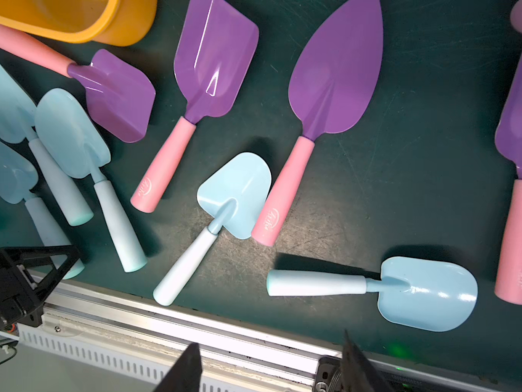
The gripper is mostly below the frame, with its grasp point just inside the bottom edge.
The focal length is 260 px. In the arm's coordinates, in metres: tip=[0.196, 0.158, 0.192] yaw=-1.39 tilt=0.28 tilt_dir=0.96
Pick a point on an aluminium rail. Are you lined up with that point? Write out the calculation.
Aluminium rail: pixel (138, 313)
Going straight down, the gripper lands at: (302, 219)
Error right in the picture ≈ -0.221 m
Error up in the picture ≈ -0.140 m
Picture right, in the arm's axes = (cos(yaw), sin(yaw)) = (cos(-1.39), sin(-1.39)) = (0.180, -0.984)
Picture up, in the arm's axes = (-sin(yaw), cos(yaw)) = (0.984, 0.180)
Move = error right · picture right + error up · picture up = -0.221 · (0.180, -0.984) + (-0.140) · (0.984, 0.180) = (-0.178, 0.192) m
New position = tip + move = (0.196, 0.158) + (-0.178, 0.192) = (0.018, 0.350) m
Distance to move = √((-0.178)² + 0.192²) = 0.262 m
Lined up (within 0.02 m)? 0.262 ≥ 0.02, so no
